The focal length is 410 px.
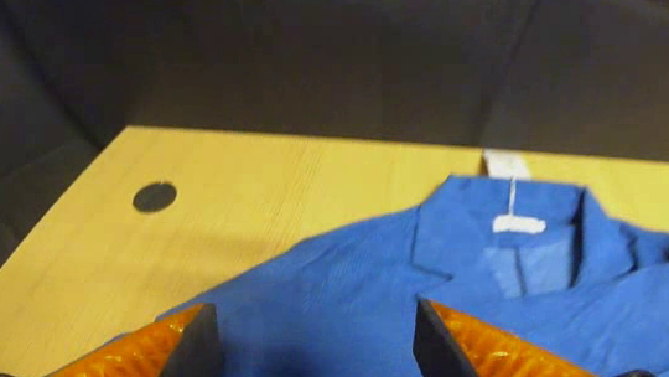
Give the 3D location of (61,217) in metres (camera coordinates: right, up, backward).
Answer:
(-0.345, -0.048, -0.420)

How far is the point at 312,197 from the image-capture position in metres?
0.431

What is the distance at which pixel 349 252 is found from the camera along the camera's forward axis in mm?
359

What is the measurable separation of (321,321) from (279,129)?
30.3cm

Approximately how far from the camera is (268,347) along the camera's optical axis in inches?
10.92

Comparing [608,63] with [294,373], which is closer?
[294,373]

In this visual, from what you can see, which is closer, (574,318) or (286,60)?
(574,318)

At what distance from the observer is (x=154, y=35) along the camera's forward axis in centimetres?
40.3

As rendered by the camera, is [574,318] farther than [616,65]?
No

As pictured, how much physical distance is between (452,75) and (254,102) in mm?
241

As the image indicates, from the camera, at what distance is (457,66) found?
391 millimetres

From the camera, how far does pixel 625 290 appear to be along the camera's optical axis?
27.6 centimetres

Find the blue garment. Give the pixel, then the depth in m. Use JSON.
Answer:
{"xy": [377, 352], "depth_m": 0.270}

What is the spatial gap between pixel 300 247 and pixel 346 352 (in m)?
0.125

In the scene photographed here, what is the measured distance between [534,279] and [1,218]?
801 mm

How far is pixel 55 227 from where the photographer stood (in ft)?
1.338

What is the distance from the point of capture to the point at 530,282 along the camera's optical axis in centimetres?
31.6

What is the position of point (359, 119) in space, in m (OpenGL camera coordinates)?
(0.032, 0.094, -0.477)
